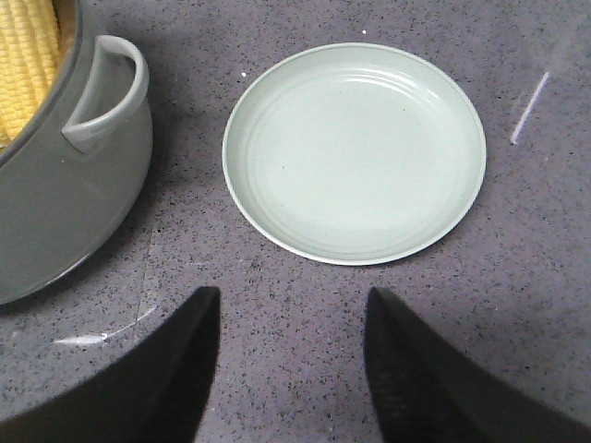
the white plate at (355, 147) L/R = right
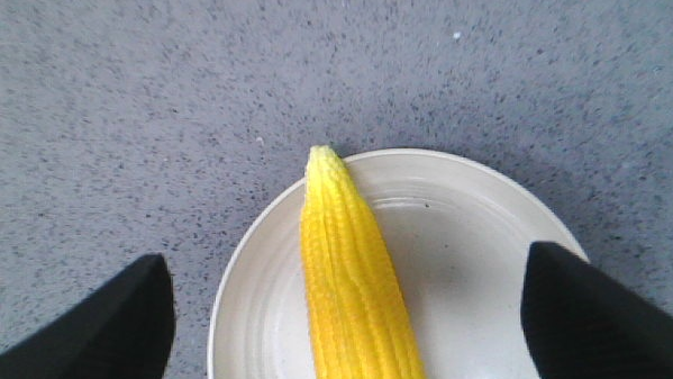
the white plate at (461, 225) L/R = right
